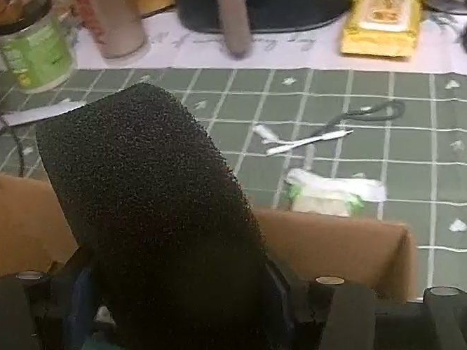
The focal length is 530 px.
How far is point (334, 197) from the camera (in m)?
0.44
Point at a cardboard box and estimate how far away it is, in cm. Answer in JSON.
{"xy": [13, 230], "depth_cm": 34.1}
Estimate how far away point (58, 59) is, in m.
0.71
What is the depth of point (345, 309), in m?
0.09
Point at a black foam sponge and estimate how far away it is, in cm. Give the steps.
Position in the image: (150, 195)
Endpoints: (101, 281), (250, 211)
Size in the image = √((250 - 101)² + (281 - 211)²) = 165 px
True size ≈ 4.0 cm
Depth = focal length · true size / size in the image = 530 · 4.0 / 165 = 12.8 cm
